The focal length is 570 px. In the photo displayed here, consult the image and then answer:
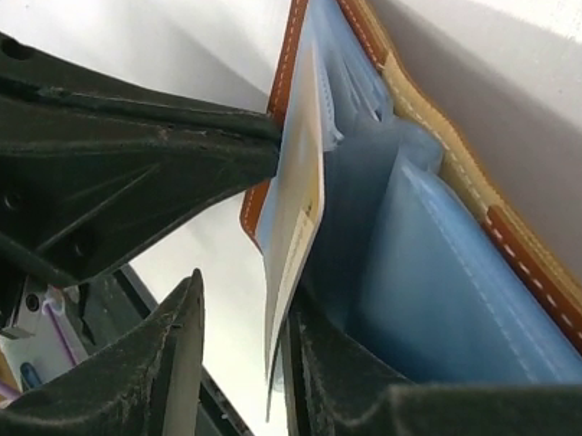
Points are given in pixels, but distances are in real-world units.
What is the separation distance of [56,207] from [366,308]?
9.9cm

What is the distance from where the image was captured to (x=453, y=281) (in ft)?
0.326

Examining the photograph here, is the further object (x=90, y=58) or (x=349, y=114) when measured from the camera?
(x=90, y=58)

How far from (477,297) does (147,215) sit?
4.57 inches

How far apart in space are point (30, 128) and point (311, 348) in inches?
3.81

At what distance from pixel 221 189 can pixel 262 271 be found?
0.051m

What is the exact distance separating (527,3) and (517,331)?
65mm

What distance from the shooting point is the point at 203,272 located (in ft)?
0.840

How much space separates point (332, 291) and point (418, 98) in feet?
0.157

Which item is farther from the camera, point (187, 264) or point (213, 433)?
point (213, 433)

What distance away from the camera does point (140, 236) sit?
182 millimetres

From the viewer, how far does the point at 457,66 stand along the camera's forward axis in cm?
12.7

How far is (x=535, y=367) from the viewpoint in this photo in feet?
0.279

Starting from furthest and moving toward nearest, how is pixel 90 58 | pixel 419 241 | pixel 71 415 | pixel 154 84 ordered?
pixel 90 58 → pixel 154 84 → pixel 419 241 → pixel 71 415

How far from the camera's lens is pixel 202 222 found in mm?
245

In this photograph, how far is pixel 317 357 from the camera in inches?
3.56

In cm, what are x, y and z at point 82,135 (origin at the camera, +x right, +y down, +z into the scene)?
(-5.6, -2.2, 14.8)

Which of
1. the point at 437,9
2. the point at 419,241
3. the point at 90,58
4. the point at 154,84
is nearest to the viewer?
the point at 419,241

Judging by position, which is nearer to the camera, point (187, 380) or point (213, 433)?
point (187, 380)

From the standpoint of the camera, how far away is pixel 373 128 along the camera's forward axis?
117mm

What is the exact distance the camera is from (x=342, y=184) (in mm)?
122

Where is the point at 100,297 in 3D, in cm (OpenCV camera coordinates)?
(-13.7, 5.7, 39.8)

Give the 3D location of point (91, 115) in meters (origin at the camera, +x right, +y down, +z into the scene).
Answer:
(-0.055, -0.028, 0.154)
